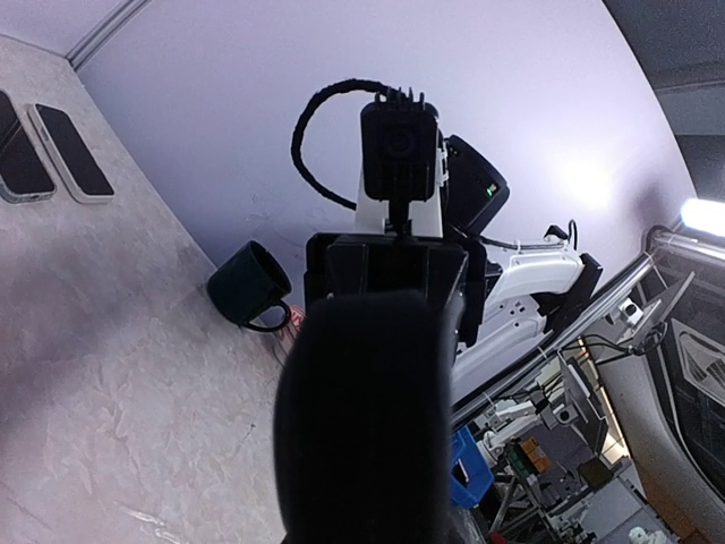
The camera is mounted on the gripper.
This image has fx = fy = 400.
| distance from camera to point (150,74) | 0.58 meters. |
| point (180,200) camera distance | 0.64 meters. |
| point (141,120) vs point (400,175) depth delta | 0.41 meters. |
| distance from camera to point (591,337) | 0.77 meters. |
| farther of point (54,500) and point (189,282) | Point (189,282). |
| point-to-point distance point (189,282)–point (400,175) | 0.38 meters. |
